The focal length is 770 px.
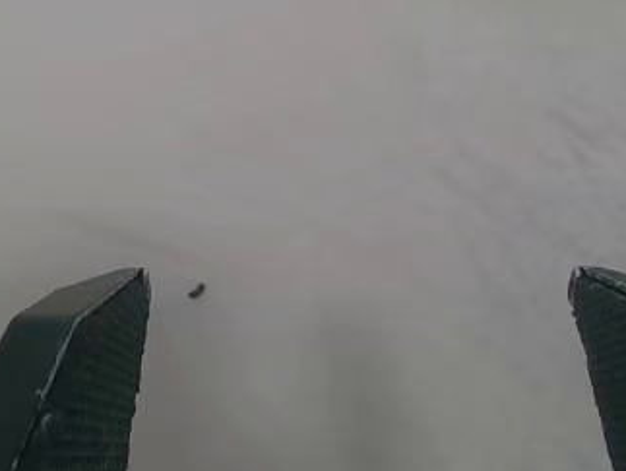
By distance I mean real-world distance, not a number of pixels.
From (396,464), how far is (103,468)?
3.81 inches

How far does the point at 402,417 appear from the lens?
0.566 ft

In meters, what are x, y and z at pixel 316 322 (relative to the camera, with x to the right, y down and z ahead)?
(0.001, 0.021, 0.186)

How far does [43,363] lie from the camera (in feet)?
0.228

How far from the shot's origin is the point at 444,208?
21.6cm

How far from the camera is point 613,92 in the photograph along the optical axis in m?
0.260

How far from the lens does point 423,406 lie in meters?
0.175

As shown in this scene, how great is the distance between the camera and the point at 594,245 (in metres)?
0.215

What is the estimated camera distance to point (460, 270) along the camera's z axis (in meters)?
0.202

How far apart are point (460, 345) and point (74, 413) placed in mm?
129

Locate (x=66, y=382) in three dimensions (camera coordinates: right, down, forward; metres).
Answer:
(-0.023, 0.014, 0.071)

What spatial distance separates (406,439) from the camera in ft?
0.556

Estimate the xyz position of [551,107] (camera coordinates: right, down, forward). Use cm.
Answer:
(7.7, -4.2, 25.1)

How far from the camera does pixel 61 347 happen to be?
71 mm
